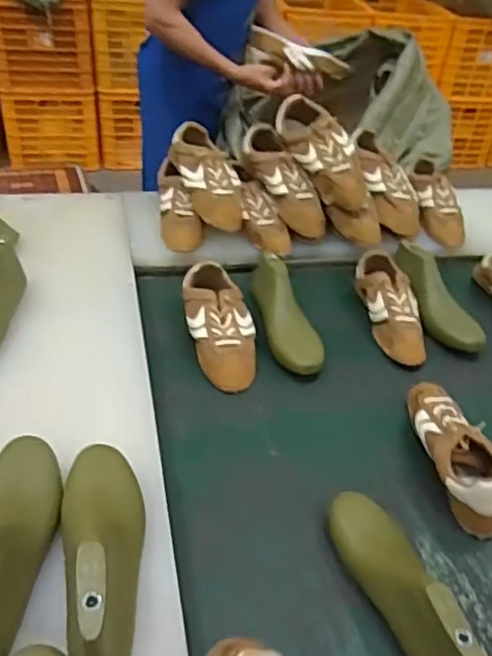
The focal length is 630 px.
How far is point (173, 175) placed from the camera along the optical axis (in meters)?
1.249

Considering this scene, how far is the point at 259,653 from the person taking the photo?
51.6 cm

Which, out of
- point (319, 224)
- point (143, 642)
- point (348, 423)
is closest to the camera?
point (143, 642)

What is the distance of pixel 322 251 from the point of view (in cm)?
120.4

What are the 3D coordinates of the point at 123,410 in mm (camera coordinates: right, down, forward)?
(-159, 108, 812)

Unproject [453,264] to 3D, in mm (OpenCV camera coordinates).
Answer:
(418, -127, 1277)

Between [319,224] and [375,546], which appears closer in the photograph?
[375,546]

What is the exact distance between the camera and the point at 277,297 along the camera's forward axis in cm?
104.0

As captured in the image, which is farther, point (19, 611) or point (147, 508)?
point (147, 508)

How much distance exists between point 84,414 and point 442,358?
0.591 metres

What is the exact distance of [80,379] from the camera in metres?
0.855

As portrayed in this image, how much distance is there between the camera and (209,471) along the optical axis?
0.815 meters

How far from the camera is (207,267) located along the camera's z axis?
3.494 ft

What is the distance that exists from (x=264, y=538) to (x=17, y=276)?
0.549 metres

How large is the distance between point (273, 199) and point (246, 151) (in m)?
0.108

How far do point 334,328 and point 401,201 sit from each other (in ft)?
1.120

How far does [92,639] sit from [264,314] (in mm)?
626

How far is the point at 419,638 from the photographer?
0.602 meters

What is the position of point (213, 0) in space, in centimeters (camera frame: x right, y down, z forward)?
(-7.8, -79.8, 162.5)

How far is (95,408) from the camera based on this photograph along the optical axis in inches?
31.95

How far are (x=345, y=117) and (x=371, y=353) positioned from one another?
109.7cm

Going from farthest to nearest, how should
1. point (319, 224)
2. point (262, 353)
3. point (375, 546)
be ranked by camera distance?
point (319, 224), point (262, 353), point (375, 546)

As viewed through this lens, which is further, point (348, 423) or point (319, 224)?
point (319, 224)
